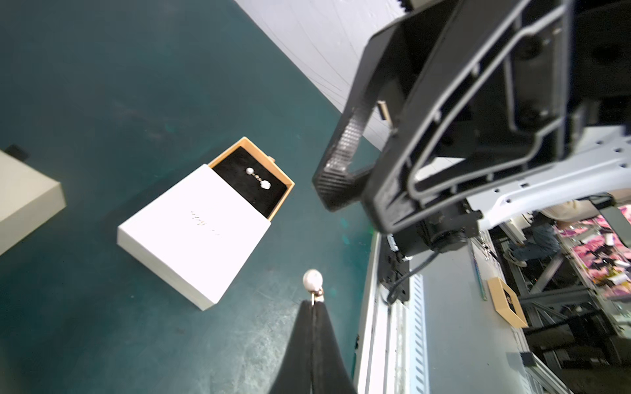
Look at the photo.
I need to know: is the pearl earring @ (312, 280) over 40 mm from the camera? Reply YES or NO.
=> YES.
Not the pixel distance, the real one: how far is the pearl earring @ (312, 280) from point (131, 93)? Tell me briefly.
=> About 292 mm, straight-line.
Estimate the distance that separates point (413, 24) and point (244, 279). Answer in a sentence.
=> I'd say 235 mm.
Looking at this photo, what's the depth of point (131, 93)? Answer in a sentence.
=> I'd estimate 250 mm.
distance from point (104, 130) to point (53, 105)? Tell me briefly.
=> Around 40 mm.
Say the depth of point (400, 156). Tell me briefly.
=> Maybe 71 mm.
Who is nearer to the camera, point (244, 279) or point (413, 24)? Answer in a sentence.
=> Point (413, 24) is closer to the camera.
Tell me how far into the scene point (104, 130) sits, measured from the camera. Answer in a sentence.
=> Its depth is about 215 mm.
